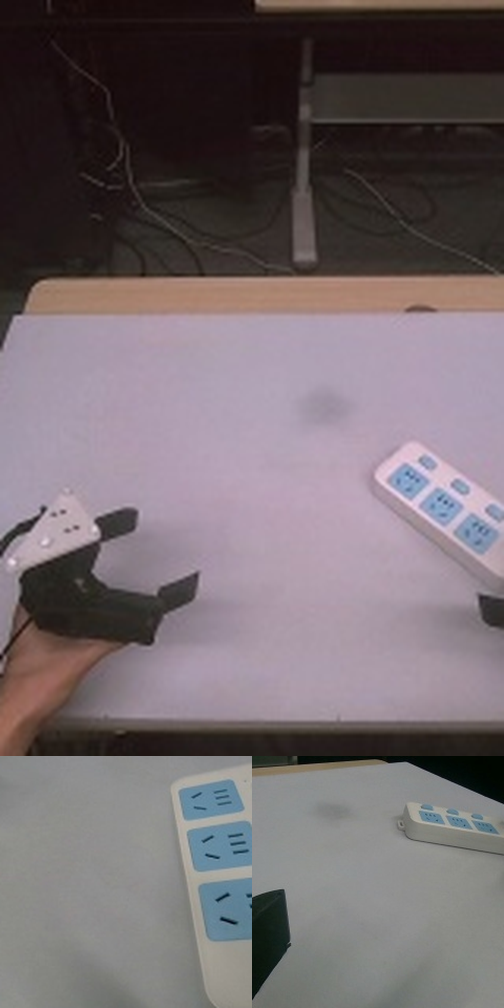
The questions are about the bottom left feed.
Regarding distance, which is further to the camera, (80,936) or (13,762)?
(13,762)

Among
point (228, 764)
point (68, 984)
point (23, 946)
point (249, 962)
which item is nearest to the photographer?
point (249, 962)

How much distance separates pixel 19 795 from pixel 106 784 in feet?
0.32

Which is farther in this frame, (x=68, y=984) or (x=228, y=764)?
(x=228, y=764)

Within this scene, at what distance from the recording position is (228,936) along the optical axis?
0.15 metres

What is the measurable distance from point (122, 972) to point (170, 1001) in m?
0.03

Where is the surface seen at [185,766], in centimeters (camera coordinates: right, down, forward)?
(5.0, -10.0, 28.9)

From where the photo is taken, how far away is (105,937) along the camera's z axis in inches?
7.63

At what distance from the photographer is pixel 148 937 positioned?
189 millimetres

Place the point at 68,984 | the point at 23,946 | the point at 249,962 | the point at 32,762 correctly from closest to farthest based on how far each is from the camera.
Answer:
1. the point at 249,962
2. the point at 68,984
3. the point at 23,946
4. the point at 32,762

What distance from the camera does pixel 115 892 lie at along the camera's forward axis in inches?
8.47

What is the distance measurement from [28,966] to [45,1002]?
0.03m

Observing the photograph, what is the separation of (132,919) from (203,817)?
7.5 cm

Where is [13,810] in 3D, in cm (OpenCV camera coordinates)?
(-11.4, -7.3, 30.9)

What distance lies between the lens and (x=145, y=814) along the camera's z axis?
10.27 inches

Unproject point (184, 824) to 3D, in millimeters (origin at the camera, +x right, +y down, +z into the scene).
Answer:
(34, -34, 200)

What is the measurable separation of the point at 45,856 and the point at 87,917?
76 millimetres

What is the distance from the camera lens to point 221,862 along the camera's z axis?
0.18m

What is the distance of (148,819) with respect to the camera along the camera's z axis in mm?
256

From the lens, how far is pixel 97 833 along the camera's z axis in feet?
0.84

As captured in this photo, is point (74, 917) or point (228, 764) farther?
point (228, 764)

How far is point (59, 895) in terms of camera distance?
0.22 meters

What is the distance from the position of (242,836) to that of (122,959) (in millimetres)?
95
